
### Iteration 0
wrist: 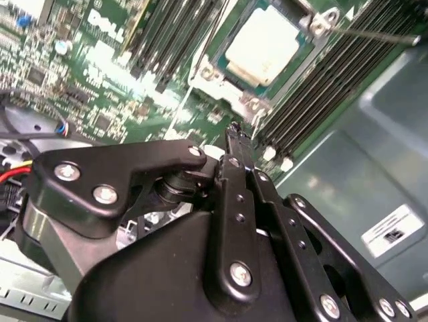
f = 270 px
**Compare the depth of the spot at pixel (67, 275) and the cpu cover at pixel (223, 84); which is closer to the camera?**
The spot at pixel (67, 275)


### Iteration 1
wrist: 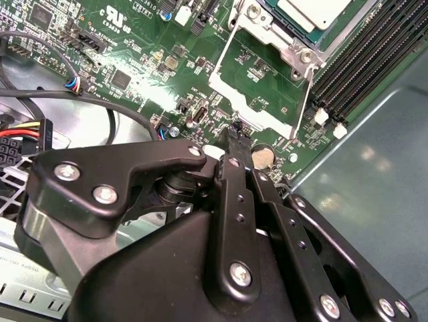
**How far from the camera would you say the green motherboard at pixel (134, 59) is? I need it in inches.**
7.1in

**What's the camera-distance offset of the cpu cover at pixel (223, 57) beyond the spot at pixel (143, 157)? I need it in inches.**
3.3in

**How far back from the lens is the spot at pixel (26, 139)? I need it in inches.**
6.6in


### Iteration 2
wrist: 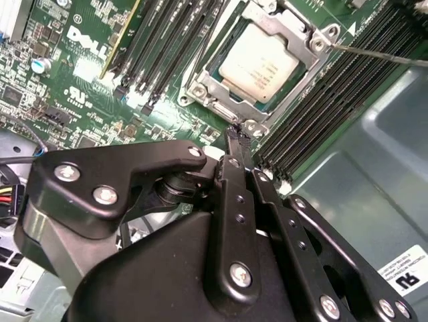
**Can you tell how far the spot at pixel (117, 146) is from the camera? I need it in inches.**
3.6in

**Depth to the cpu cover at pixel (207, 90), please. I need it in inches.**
7.3in

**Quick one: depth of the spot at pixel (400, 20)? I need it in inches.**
6.6in

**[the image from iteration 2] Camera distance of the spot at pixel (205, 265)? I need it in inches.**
2.7in

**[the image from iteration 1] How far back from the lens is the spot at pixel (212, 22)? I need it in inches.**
6.7in

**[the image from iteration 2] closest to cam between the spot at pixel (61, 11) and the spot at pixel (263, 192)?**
The spot at pixel (263, 192)

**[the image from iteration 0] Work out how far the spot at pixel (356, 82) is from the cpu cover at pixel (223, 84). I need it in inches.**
4.2in

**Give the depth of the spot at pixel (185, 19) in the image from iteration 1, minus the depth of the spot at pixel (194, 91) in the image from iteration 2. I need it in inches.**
-1.2in

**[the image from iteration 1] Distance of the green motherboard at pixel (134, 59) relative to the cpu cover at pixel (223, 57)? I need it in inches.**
2.4in

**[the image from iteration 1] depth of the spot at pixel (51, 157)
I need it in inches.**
2.8in

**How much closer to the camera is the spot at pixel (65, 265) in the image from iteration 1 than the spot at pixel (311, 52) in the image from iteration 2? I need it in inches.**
4.4in

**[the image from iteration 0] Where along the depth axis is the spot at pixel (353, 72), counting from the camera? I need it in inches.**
8.1in

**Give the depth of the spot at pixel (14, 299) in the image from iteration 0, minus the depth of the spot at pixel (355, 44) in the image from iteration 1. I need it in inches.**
1.5in

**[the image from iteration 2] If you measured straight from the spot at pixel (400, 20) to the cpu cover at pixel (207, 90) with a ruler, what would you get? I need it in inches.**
5.2in

